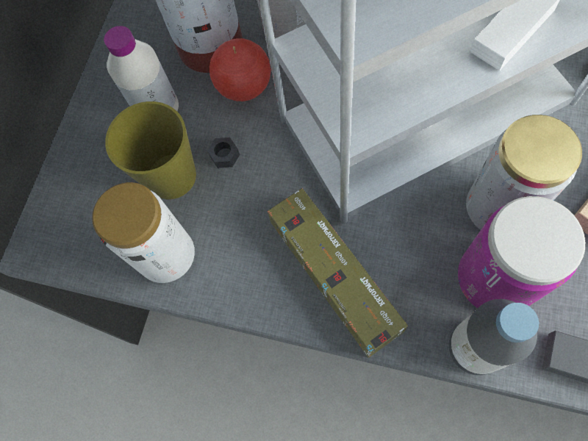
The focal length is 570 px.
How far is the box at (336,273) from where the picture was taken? approx. 23.3 inches
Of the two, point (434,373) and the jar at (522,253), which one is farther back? point (434,373)
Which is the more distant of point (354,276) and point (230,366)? point (230,366)
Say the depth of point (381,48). approx. 15.2 inches
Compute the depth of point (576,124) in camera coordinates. approx. 26.5 inches
